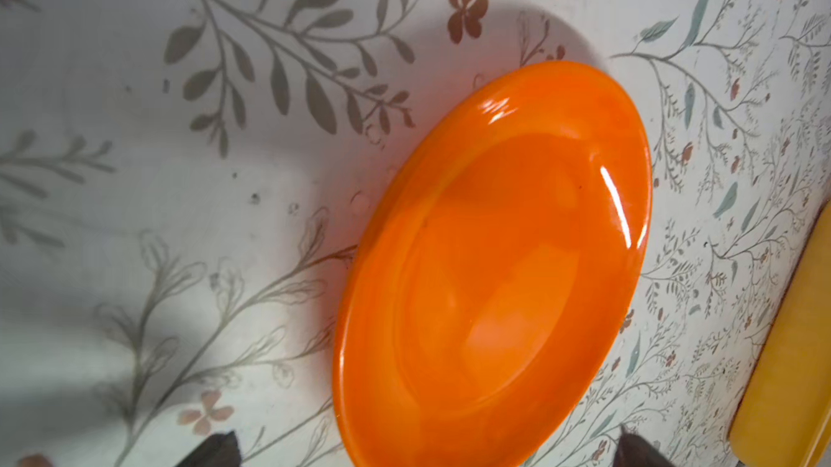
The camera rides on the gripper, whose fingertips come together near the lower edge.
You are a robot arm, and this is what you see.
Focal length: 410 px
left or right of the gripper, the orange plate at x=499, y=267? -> right
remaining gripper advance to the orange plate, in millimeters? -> around 64 millimeters
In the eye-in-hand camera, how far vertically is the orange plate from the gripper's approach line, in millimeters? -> 7 millimeters up
